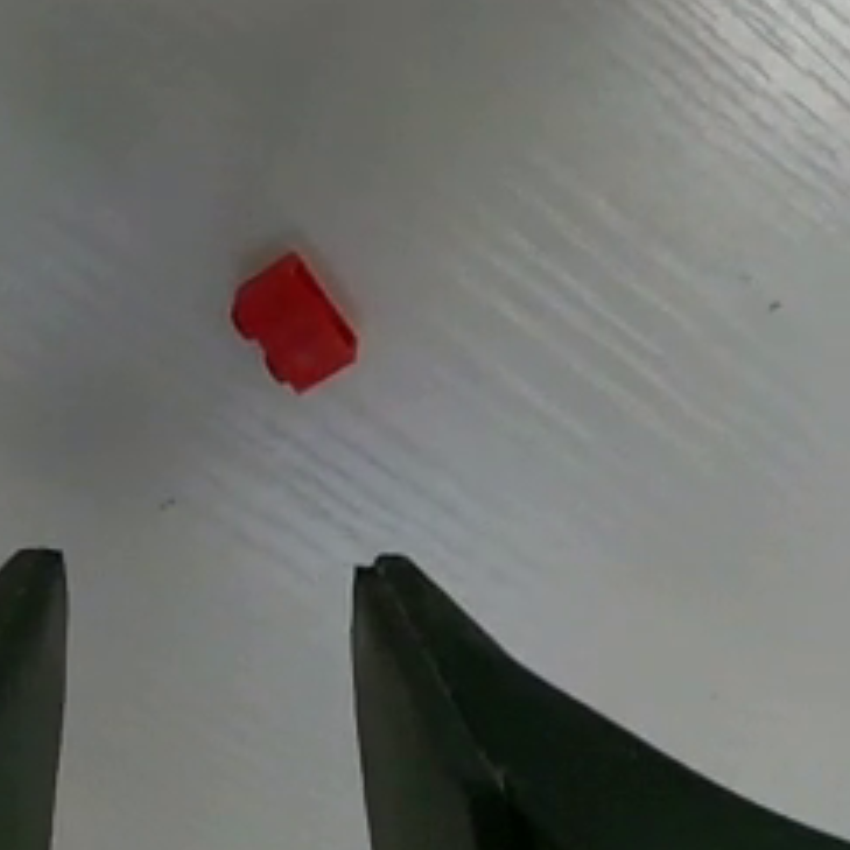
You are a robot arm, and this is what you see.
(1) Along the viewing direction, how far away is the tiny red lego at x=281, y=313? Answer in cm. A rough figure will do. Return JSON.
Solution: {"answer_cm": 19}
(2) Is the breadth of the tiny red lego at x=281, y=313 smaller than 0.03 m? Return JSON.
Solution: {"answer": true}
